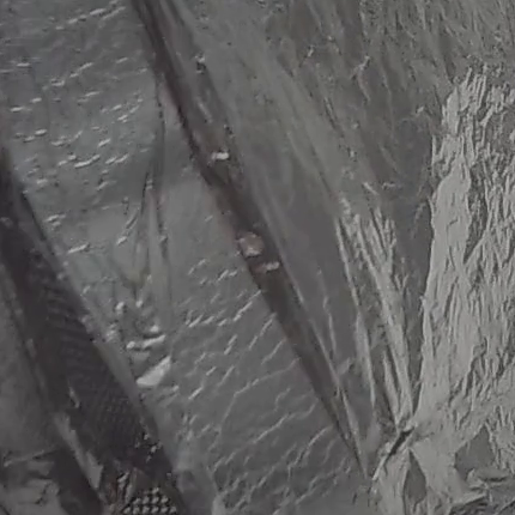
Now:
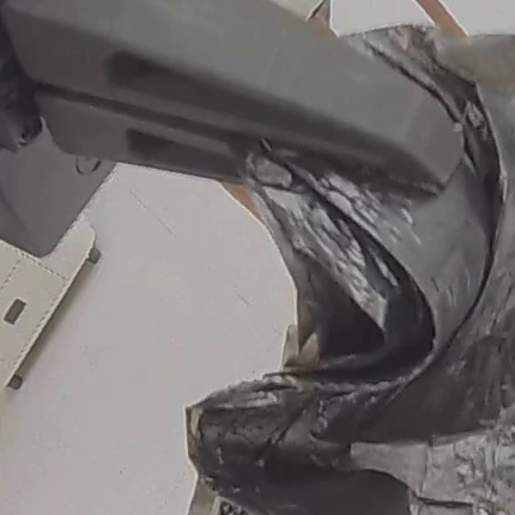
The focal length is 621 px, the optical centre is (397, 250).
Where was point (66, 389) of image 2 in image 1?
out of view
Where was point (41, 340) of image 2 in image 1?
out of view
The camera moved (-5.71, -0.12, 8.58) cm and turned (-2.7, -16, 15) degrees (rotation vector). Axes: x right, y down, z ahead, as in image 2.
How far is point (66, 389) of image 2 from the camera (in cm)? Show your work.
Match in image 1: out of view, so can't triangulate
Depth ≈ 146.5 cm
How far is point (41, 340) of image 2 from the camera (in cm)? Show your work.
Match in image 1: out of view, so can't triangulate
Depth ≈ 177.7 cm
